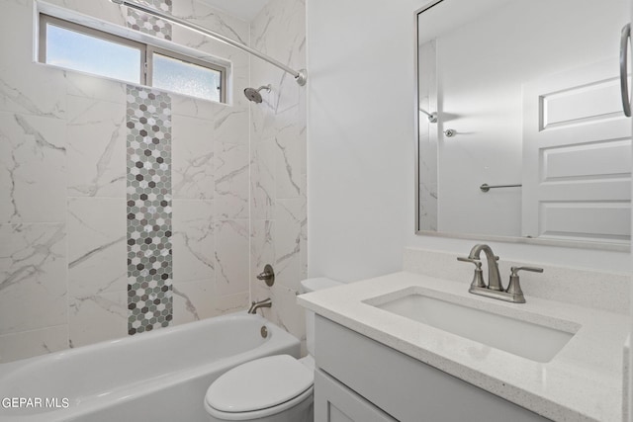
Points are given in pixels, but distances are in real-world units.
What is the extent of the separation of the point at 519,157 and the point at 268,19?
196 cm

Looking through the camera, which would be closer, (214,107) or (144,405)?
(144,405)

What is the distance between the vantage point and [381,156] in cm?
133

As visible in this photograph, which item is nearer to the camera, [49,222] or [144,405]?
[144,405]

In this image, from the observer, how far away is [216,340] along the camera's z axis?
2.02 meters

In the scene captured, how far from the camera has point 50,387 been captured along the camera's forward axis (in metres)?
1.49

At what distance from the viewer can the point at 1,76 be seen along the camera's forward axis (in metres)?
1.51

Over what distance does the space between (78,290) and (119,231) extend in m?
0.38

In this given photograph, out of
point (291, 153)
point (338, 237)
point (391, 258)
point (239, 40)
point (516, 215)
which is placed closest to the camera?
point (516, 215)

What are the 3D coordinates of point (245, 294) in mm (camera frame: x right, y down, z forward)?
(-559, 657, 2361)

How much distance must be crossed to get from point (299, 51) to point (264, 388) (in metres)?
1.82

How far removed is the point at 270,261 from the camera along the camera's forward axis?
2.14 m

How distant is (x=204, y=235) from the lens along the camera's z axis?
2.14 meters

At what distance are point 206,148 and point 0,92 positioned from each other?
3.40 feet

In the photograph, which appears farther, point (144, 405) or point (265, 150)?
point (265, 150)

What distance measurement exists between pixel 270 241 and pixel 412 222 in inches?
46.6

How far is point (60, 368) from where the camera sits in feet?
5.06

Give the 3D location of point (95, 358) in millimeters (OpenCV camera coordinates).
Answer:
(-1207, 805, 1632)

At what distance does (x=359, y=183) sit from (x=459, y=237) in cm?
53

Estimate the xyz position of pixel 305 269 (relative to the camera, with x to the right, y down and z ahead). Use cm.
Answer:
(-7, 36, 182)

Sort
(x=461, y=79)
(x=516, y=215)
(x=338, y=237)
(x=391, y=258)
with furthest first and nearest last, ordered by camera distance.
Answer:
(x=338, y=237) → (x=391, y=258) → (x=461, y=79) → (x=516, y=215)

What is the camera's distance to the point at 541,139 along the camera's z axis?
88cm

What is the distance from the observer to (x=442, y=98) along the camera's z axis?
1138 mm
